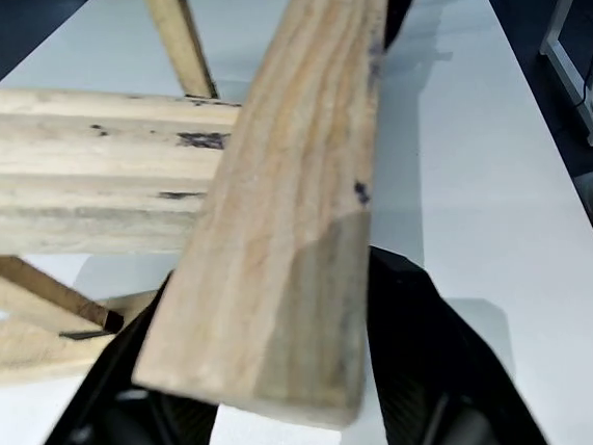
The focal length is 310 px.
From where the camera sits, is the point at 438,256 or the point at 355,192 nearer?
the point at 355,192

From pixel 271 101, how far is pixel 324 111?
14 millimetres

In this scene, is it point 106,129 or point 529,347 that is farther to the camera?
point 529,347

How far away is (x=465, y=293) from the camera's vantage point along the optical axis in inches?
6.69

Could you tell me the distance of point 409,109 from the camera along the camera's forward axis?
280 mm

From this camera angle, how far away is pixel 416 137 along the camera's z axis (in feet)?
0.840

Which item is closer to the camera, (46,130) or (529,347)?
(46,130)

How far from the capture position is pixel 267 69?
0.086 metres

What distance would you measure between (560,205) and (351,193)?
0.203 m

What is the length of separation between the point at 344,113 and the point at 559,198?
0.656 feet

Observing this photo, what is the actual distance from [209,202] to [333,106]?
0.037 m

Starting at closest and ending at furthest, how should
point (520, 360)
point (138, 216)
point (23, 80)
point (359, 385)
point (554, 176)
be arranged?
point (359, 385) < point (138, 216) < point (520, 360) < point (554, 176) < point (23, 80)

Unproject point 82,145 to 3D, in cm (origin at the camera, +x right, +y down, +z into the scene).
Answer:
(-5.7, -2.1, 8.9)

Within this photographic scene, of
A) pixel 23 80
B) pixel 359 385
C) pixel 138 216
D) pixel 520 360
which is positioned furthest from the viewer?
pixel 23 80

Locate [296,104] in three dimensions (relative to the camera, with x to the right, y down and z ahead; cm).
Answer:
(0.0, -2.9, 7.9)

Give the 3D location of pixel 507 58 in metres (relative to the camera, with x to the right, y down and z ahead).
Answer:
(0.199, -0.154, 0.298)

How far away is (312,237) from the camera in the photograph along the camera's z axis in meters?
0.061

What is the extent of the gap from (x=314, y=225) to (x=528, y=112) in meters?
0.275

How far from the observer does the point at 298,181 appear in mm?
67

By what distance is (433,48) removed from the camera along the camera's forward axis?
1.088ft

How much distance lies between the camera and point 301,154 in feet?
0.232

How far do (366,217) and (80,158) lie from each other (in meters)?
0.077

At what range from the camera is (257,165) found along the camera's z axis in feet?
0.232
